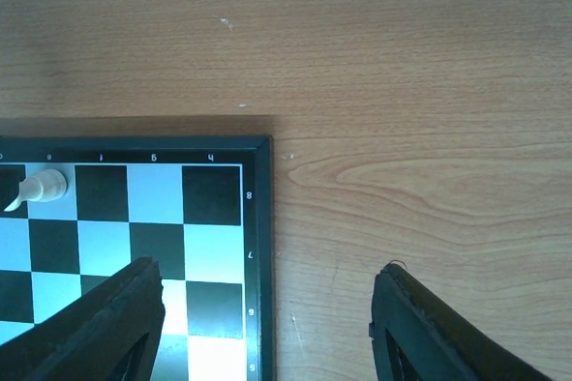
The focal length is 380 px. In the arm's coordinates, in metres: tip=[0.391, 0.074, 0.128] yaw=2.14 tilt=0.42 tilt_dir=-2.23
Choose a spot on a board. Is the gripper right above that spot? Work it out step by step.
Board: pixel (185, 202)
Where the gripper would land: (302, 198)
Error right in the image ≈ -0.062 m
Error up in the image ≈ -0.002 m
Image right, in the arm's axes = (cos(yaw), sin(yaw)) = (cos(2.14), sin(2.14)) = (-0.539, 0.842)
Image up, in the arm's axes = (-sin(yaw), cos(yaw)) = (-0.842, -0.539)
Move = error right * image right + error up * image up = -0.062 * (-0.539, 0.842) + (-0.002) * (-0.842, -0.539) = (0.035, -0.051) m
Goal = tip + move = (0.391, 0.074) + (0.035, -0.051) = (0.426, 0.023) m
Length of the move = sqrt(0.035^2 + (-0.051)^2) = 0.062 m
Lined up (within 0.02 m)? 0.062 >= 0.02, so no
